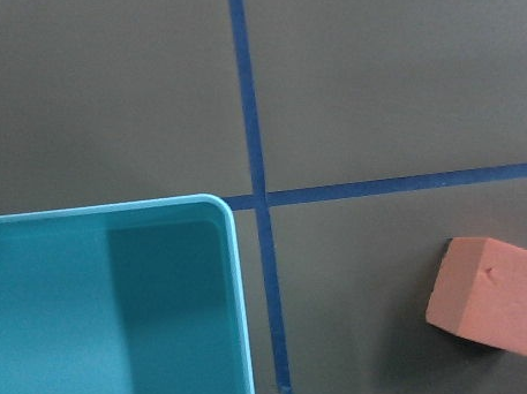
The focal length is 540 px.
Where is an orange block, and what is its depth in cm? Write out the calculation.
Position in the image: (506, 296)
Edge pixels: (491, 345), (521, 249)
Apparent size = sqrt((521 - 491)^2 + (345 - 249)^2) = 101 px
Physical size: about 5.9 cm
Distance from the camera = focal length * physical size / apparent size = 540 * 5.9 / 101 = 31.5 cm
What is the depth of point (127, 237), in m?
0.373
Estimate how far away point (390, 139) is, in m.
0.370
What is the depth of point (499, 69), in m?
0.367
